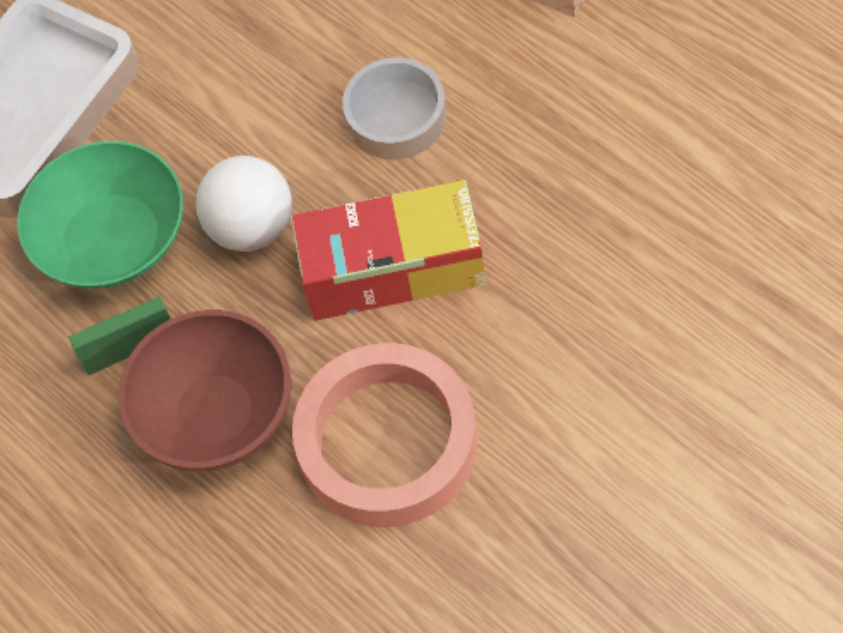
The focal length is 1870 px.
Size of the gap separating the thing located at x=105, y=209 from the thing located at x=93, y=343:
2.0 cm
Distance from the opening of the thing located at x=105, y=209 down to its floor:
2.8 cm
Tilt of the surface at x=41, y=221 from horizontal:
52°
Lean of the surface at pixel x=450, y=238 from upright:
90°
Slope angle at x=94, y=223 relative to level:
0°
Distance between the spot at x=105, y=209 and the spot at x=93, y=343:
10.9 cm
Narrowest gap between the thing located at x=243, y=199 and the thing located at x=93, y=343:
4.9 cm
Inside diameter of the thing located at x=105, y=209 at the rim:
9.6 cm
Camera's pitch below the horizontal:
62°
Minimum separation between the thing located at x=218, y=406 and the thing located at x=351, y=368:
0.5 cm
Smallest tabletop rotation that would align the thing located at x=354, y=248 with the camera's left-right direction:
11°
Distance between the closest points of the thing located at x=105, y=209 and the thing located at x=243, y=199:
0.8 cm
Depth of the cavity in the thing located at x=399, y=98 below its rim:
1.8 cm
